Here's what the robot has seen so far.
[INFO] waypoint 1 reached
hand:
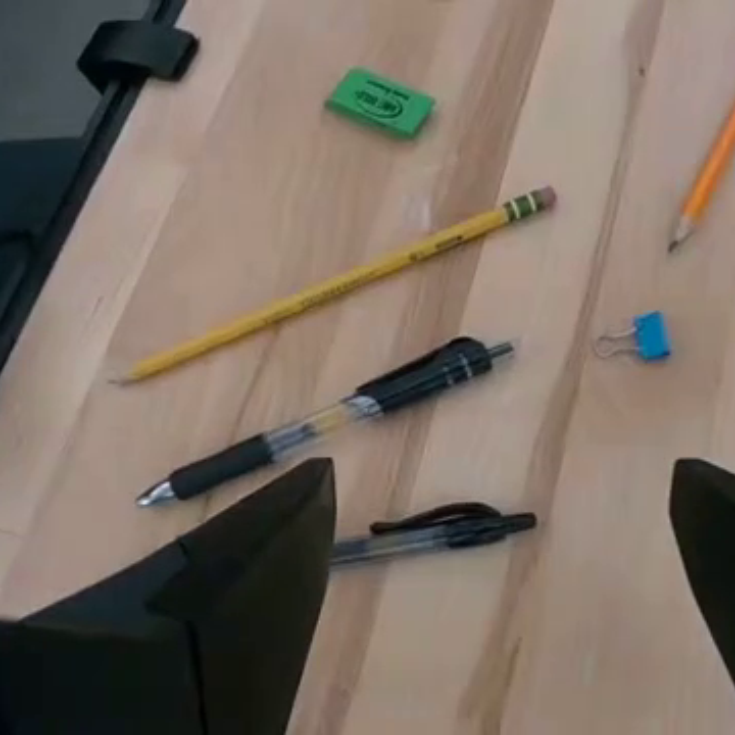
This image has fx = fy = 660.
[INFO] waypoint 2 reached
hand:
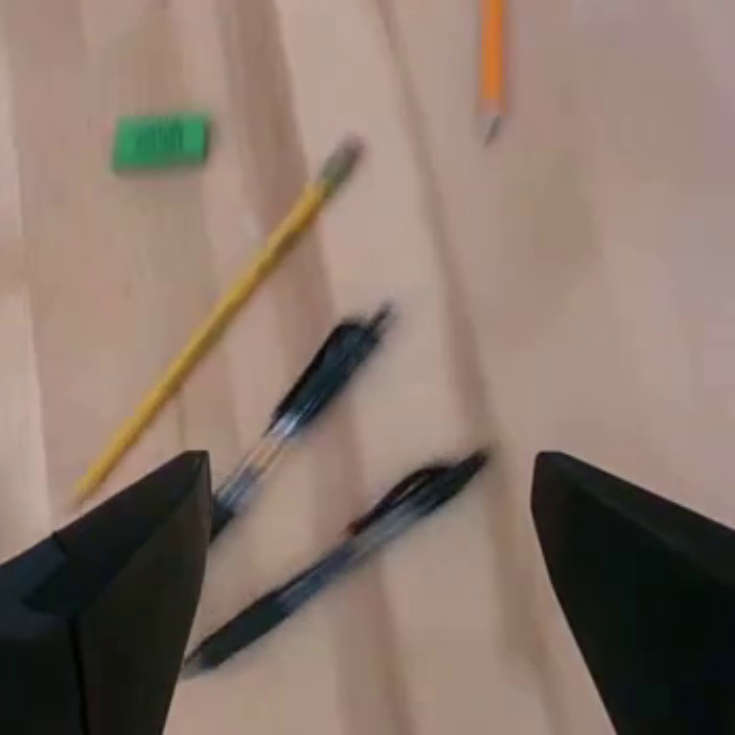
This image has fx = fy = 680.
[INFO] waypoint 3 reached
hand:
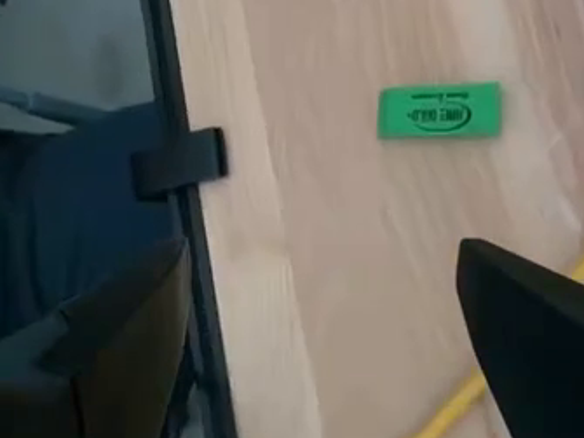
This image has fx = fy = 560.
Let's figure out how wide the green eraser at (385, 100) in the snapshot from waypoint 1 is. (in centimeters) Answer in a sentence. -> Side to side, the width of the green eraser at (385, 100) in the snapshot from waypoint 1 is about 2.3 centimetres.
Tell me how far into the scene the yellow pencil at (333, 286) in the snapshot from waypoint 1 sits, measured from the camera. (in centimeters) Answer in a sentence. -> The distance from the camera to the yellow pencil at (333, 286) in the snapshot from waypoint 1 is 25.5 centimetres.
